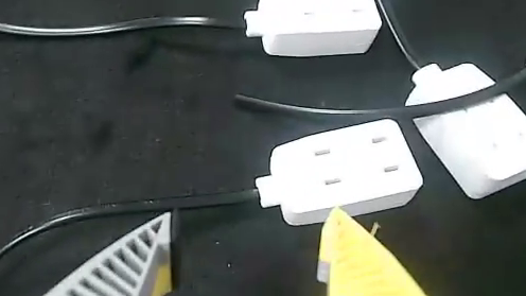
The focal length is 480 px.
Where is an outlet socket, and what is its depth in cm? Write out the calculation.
Pixel: (338, 172)
Edge pixels: (259, 191), (414, 157)
Apparent size = √((414 − 259)² + (191 − 157)²) = 159 px
Real size ≈ 5.7 cm
Distance from the camera = focal length × real size ÷ apparent size = 480 × 5.7 ÷ 159 = 17.2 cm
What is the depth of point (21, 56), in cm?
22.6
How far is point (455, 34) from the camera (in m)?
0.225
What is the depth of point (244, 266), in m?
0.180
